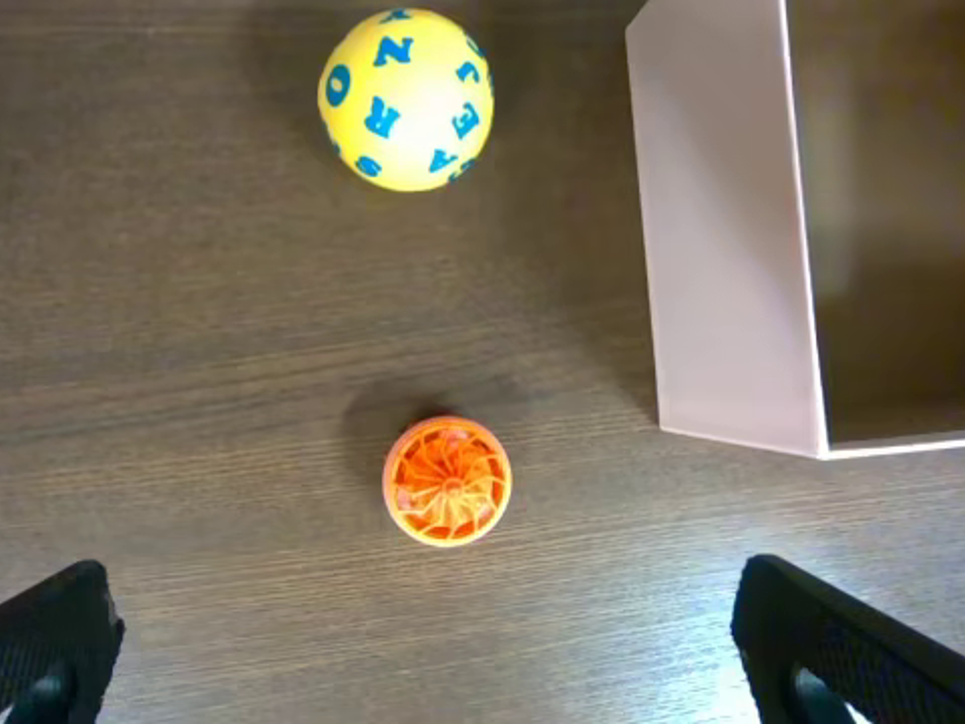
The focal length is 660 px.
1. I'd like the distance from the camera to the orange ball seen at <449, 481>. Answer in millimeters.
Roughly 257 mm from the viewpoint.
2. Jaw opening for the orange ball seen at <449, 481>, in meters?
I'd estimate 0.052 m.
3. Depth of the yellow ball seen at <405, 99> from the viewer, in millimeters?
The depth is 225 mm.
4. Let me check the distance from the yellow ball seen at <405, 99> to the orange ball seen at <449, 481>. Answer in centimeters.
Around 14.2 cm, point to point.
